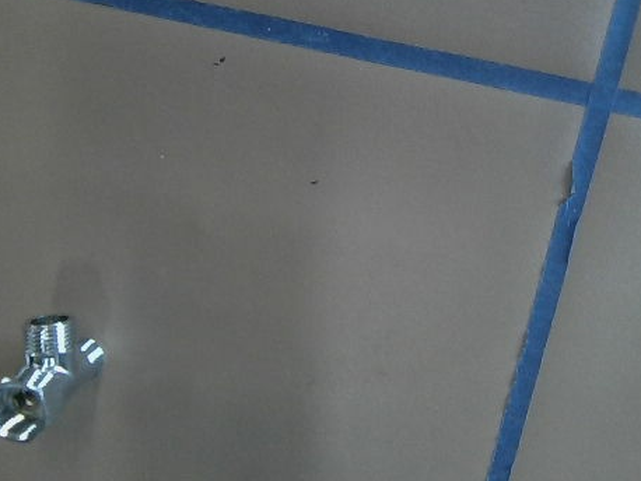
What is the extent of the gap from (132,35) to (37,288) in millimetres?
121

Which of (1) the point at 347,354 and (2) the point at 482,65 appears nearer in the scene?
(2) the point at 482,65

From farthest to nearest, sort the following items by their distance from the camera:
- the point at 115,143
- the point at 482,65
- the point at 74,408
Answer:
the point at 74,408
the point at 115,143
the point at 482,65

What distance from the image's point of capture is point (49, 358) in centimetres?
26.8

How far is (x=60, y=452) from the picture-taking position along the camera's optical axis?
1.035 ft

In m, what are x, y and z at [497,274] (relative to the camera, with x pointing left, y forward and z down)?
(-0.077, 0.279, 0.015)

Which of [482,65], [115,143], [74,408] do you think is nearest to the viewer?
[482,65]

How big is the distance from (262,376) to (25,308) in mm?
112

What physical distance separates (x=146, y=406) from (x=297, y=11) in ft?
0.62

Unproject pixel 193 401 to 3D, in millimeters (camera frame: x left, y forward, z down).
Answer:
(58, 304, 74)

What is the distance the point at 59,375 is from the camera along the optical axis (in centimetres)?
26.8

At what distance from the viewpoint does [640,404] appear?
285mm

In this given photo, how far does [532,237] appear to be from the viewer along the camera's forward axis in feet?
0.90

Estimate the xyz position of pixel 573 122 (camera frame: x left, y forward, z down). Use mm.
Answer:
(-105, 262, -49)

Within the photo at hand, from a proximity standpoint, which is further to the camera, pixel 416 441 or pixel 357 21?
pixel 416 441

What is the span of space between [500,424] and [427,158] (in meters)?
0.12

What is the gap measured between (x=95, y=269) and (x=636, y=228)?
23.6 centimetres

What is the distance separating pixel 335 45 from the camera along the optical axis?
0.868ft

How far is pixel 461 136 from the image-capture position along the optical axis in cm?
26.8

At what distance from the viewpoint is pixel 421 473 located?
0.30 metres

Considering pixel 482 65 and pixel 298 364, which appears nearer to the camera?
pixel 482 65

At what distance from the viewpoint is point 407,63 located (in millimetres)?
263

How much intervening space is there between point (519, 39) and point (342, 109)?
0.08 metres
